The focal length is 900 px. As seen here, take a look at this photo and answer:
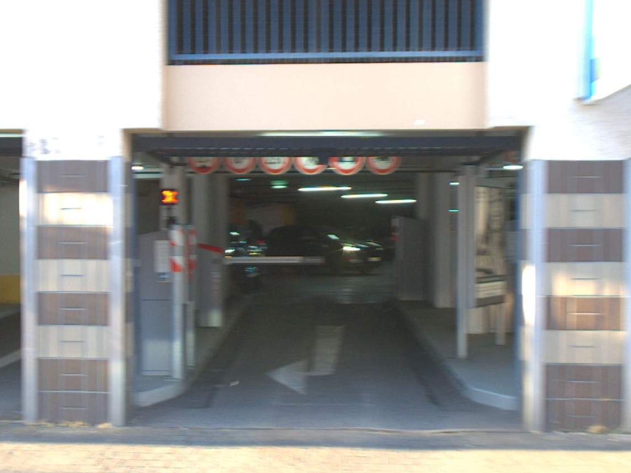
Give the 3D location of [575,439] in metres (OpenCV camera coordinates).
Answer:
(1.91, 1.43, 6.74)

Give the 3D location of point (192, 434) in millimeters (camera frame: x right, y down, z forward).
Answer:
(-943, 1454, 6825)

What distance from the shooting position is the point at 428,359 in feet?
34.3

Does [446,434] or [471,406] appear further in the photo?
[471,406]

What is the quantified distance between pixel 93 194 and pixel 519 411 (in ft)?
13.0

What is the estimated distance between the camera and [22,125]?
7001 mm

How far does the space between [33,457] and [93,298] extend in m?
1.32

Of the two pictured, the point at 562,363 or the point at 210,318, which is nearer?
the point at 562,363

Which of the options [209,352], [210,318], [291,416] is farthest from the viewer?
[210,318]

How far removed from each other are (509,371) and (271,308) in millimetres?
7318

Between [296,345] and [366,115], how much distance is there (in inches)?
192

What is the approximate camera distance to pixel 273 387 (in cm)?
889

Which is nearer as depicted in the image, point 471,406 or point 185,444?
point 185,444

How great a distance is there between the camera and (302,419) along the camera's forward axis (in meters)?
7.40

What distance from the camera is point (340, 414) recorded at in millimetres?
7605

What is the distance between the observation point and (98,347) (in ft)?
23.0

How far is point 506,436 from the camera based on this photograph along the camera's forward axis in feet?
22.4

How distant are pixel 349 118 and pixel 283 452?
257 cm

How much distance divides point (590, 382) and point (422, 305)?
26.5 ft

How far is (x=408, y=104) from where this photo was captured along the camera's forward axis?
23.5 ft

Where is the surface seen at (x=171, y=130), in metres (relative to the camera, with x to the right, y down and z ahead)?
(-1.15, -0.81, 7.16)

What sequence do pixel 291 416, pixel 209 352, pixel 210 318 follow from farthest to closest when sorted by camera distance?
1. pixel 210 318
2. pixel 209 352
3. pixel 291 416

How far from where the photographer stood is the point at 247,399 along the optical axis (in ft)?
27.2
